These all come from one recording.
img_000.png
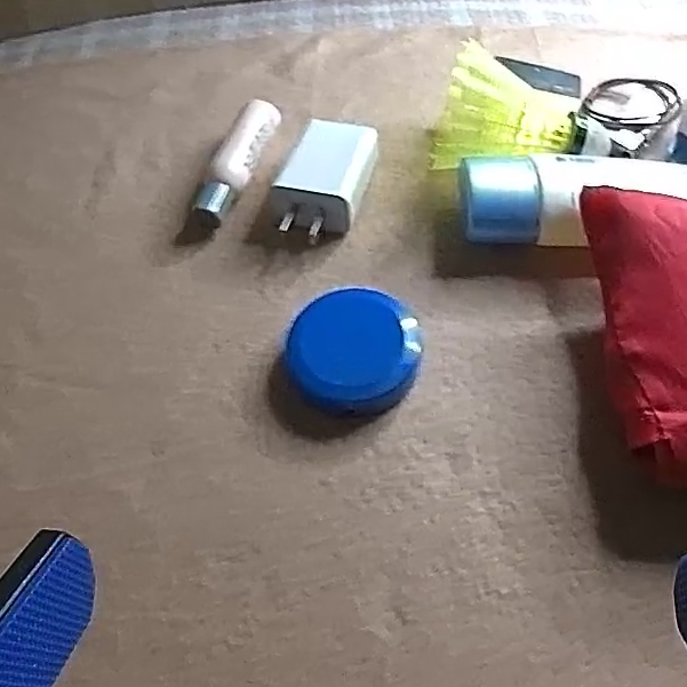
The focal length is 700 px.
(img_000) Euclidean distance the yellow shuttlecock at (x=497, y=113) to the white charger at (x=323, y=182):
80 millimetres
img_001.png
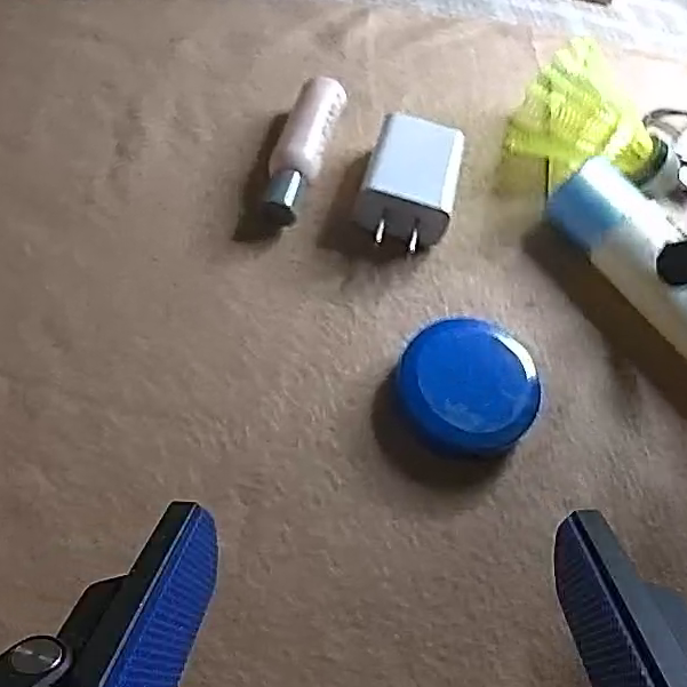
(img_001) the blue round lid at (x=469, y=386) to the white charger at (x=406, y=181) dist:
81 millimetres
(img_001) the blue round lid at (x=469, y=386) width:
49 millimetres
